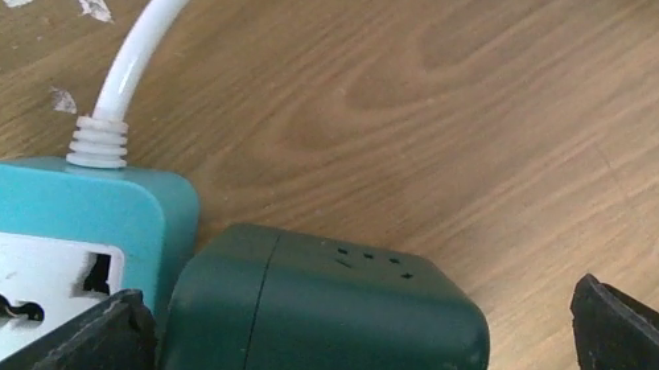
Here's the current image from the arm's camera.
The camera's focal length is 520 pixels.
the plug at (x=311, y=345) left/right from fingers ... 0.4 inches left
